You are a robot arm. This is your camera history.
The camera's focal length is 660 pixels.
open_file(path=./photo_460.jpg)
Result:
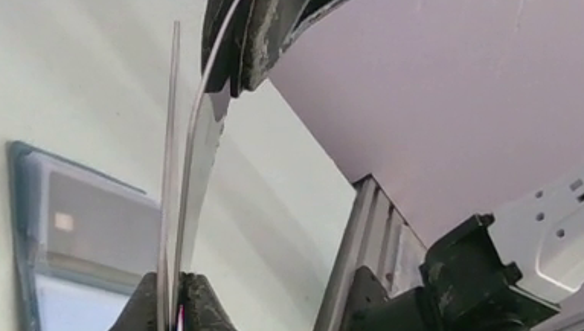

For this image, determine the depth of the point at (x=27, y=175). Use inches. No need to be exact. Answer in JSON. {"estimate_in": 13}
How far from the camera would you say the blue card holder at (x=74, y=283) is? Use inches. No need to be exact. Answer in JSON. {"estimate_in": 13}
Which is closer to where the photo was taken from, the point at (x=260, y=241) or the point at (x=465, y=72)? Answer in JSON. {"estimate": "point at (x=260, y=241)"}
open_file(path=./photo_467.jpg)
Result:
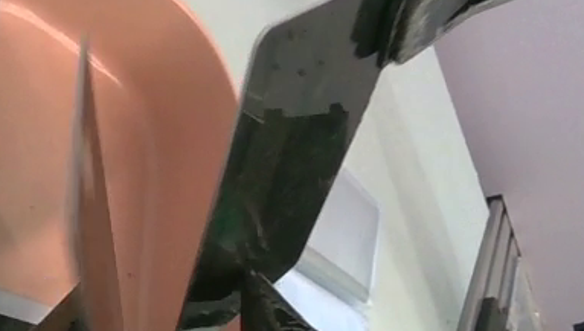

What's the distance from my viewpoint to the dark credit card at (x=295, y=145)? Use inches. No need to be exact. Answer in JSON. {"estimate_in": 5}
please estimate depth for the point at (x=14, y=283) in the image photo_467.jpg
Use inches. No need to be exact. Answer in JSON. {"estimate_in": 7}
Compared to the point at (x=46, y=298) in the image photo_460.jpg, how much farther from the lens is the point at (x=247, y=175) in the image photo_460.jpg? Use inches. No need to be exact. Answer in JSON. {"estimate_in": 11}
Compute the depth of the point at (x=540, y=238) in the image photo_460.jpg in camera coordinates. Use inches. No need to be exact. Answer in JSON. {"estimate_in": 19}
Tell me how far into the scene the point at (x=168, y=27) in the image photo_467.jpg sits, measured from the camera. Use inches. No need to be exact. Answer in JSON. {"estimate_in": 8}
